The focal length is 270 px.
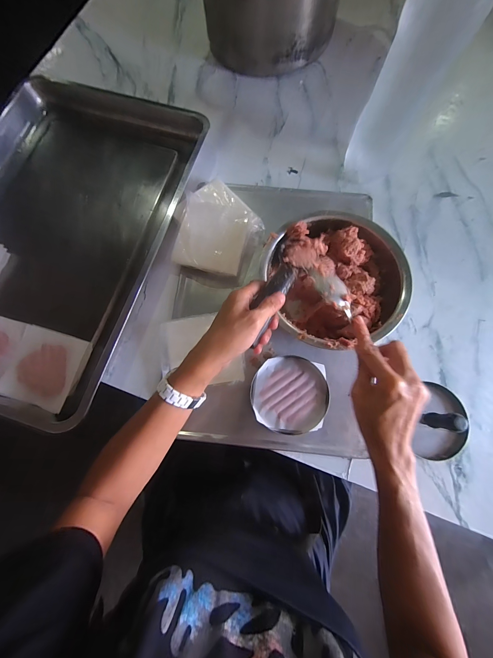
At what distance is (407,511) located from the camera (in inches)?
11.01

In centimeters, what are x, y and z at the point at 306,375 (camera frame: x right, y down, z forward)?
(9.3, 7.2, 41.8)

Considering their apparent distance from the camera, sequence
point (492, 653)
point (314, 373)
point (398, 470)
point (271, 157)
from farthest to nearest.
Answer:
point (492, 653) → point (271, 157) → point (314, 373) → point (398, 470)

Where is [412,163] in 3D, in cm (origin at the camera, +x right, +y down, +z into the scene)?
(32.2, -32.2, 52.4)

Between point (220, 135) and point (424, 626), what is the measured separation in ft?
2.517

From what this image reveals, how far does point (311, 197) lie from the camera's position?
0.514m

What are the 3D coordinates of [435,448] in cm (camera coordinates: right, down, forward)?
(27.7, 17.6, 39.6)

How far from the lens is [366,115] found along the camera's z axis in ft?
1.392

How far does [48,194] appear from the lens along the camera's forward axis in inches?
20.12

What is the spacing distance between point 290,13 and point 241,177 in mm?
287

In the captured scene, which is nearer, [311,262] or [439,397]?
[311,262]

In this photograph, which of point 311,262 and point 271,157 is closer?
point 311,262

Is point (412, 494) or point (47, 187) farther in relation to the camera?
point (47, 187)

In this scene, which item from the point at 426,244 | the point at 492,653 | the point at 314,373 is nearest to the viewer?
the point at 314,373

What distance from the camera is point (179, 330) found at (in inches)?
17.36

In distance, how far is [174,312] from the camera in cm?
45.2

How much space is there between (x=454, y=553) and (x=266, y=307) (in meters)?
1.305

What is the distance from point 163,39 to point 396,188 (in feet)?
2.057

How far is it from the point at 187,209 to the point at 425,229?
42.9 cm

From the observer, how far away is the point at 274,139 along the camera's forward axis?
54.1 cm

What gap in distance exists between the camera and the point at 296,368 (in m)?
0.421

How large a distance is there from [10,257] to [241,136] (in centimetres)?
48.7

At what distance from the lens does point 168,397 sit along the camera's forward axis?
0.912 ft
